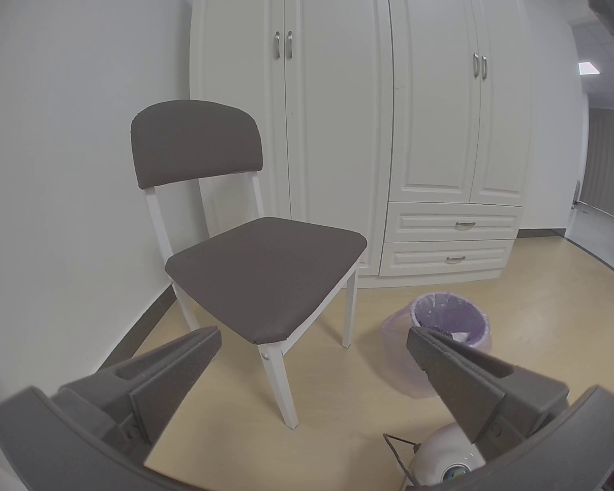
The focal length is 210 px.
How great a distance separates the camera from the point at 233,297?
12.28 inches

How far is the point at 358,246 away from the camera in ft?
1.551

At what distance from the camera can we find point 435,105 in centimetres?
59.1

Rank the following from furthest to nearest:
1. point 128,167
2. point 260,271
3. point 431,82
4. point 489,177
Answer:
point 489,177, point 128,167, point 431,82, point 260,271

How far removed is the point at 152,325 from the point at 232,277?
0.727 meters

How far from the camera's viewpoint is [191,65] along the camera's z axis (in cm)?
57.4

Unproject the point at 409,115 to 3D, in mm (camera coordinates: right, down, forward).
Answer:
(383, -480, 624)

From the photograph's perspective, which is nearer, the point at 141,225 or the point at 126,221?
the point at 126,221

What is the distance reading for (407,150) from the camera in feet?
2.249

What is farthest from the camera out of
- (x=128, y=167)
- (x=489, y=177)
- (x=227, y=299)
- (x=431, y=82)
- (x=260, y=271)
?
(x=489, y=177)

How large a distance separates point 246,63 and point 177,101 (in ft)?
1.277

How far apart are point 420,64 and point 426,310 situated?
0.879 metres

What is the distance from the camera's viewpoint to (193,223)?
3.477 ft

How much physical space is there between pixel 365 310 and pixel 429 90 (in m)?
0.937

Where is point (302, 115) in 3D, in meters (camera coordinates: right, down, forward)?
(-0.021, -0.472, 0.658)

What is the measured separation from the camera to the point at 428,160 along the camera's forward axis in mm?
694

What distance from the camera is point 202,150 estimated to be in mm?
454

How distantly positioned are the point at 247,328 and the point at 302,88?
762mm

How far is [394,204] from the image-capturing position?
788 millimetres

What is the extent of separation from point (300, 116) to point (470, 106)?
0.696 meters

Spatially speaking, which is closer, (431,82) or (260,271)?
(260,271)

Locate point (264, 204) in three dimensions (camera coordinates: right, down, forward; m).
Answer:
(-0.177, -0.169, 0.831)
